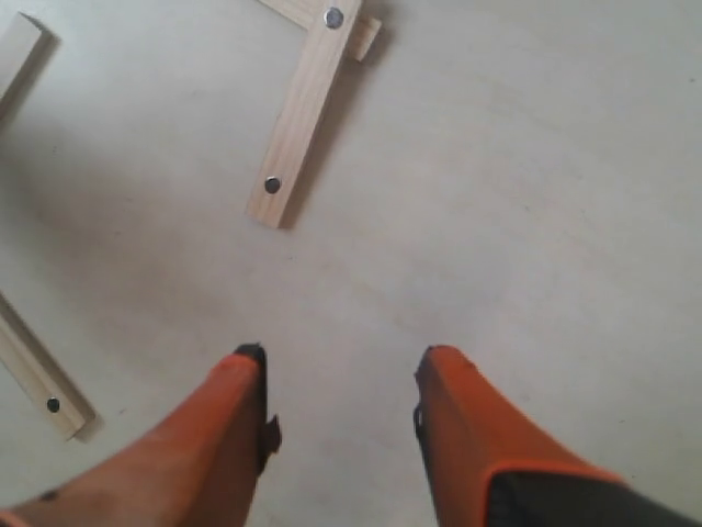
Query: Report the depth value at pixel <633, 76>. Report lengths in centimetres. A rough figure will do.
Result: ~22 centimetres
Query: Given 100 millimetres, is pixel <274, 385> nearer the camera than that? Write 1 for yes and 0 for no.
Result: 0
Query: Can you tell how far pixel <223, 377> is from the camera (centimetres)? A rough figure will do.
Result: ~10 centimetres
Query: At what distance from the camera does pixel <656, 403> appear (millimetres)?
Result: ~223 millimetres
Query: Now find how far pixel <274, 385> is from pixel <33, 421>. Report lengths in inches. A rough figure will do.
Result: ~5 inches
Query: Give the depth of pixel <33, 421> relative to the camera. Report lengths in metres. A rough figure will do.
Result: ~0.29 metres
